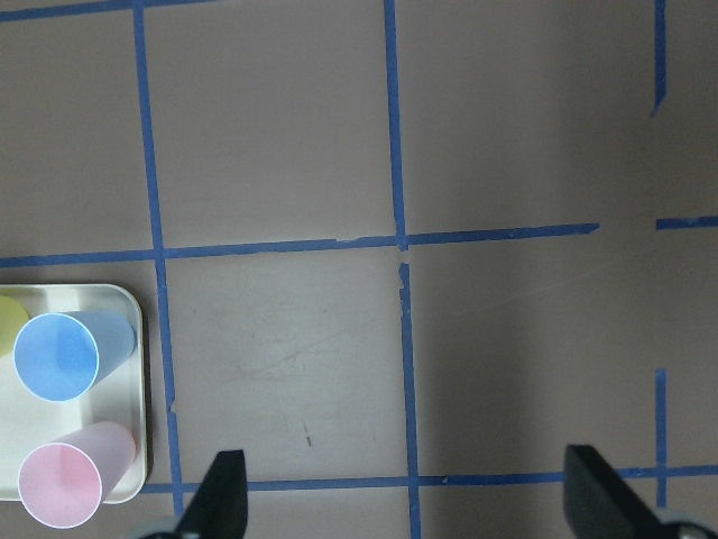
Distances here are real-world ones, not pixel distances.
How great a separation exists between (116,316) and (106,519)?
0.217 metres

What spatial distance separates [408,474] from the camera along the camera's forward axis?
0.518 m

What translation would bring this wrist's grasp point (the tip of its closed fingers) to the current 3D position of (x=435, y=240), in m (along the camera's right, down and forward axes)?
(0.057, -0.085, 0.338)

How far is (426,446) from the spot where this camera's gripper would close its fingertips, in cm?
37.7

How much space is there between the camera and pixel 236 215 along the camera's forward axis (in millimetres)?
506

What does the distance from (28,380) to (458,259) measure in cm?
39.5

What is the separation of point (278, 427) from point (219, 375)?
0.259ft

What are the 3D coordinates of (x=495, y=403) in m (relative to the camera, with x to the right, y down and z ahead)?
(0.128, 0.132, 0.508)

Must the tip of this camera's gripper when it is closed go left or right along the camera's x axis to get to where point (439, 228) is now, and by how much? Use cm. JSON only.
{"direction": "right", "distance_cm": 6.0}

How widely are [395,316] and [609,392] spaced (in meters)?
0.220

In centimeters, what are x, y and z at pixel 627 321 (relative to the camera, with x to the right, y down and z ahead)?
(25.2, 5.1, 49.5)

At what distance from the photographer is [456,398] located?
51.0 cm

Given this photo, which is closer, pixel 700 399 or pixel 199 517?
pixel 199 517

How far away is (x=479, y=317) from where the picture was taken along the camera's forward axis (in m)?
0.502

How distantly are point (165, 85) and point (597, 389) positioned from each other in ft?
1.671

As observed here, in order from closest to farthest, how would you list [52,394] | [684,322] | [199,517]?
[199,517] < [52,394] < [684,322]

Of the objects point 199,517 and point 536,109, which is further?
point 536,109

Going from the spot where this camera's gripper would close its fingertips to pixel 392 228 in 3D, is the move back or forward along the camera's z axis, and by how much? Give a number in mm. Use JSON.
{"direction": "forward", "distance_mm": 339}

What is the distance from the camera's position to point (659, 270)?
0.490m

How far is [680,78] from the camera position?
475mm

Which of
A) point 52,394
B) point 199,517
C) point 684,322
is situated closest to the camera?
point 199,517

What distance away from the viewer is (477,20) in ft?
1.574

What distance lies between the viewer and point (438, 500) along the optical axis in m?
0.518

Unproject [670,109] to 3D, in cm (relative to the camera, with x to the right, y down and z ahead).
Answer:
(28.3, -14.7, 47.8)

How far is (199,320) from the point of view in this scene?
0.517m

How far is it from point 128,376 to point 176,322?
75 millimetres
